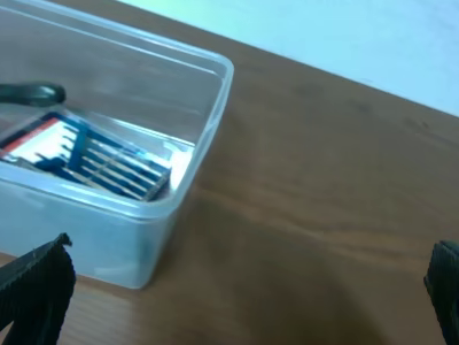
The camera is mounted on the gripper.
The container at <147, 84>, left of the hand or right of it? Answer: I'd say left.
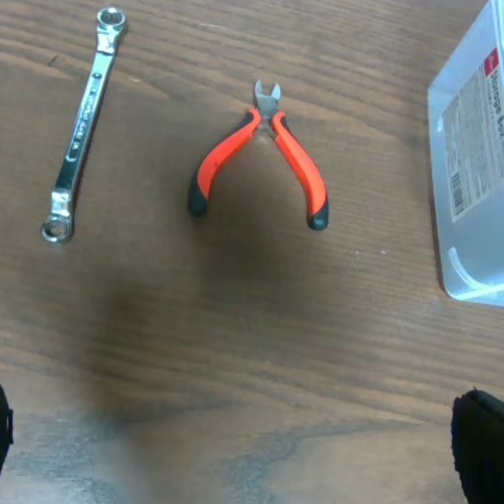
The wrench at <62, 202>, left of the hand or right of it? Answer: I'd say left.
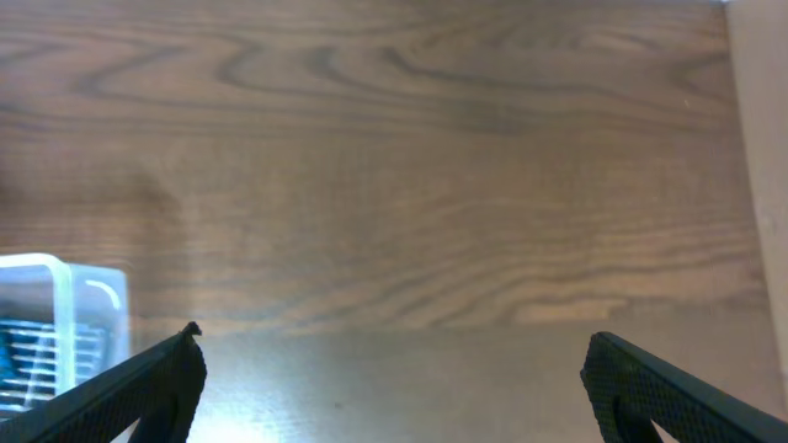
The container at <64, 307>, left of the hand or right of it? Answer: I'd say left.
